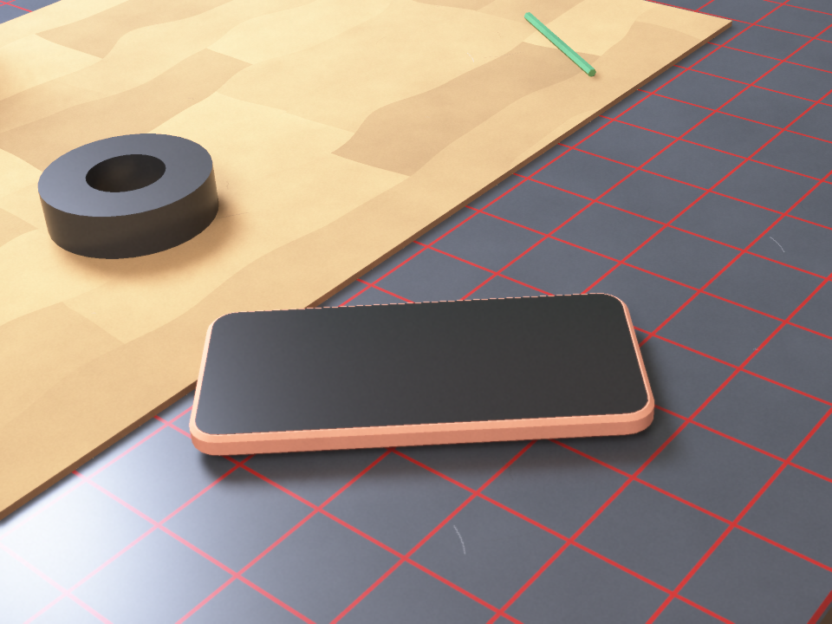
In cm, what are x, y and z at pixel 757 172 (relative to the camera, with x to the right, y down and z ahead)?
(14.3, -5.9, 53.8)

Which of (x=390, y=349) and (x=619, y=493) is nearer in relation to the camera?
(x=619, y=493)

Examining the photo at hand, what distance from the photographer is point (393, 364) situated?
42.1 cm

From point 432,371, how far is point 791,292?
14.1cm

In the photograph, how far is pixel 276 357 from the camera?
427mm

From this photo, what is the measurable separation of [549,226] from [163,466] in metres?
0.189

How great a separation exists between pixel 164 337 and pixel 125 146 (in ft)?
0.386

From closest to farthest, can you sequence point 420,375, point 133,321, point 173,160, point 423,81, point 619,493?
1. point 619,493
2. point 420,375
3. point 133,321
4. point 173,160
5. point 423,81

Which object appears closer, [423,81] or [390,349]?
[390,349]

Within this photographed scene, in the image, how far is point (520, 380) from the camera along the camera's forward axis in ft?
1.347

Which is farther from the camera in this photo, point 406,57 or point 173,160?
point 406,57

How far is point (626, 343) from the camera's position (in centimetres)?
42.4

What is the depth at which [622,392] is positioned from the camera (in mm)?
403

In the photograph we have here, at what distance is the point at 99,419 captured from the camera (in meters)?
0.418

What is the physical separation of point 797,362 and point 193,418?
20.0cm

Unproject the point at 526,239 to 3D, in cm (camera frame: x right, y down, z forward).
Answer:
(4.3, -2.8, 50.2)

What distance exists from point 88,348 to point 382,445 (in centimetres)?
12.0

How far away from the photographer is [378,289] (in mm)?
478

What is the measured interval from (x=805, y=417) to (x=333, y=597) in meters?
0.162

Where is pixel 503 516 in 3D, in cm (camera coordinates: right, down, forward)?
(2.6, 6.0, 37.6)

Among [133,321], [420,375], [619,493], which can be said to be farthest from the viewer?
[133,321]

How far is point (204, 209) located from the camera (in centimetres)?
51.1

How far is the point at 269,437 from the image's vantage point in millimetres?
395
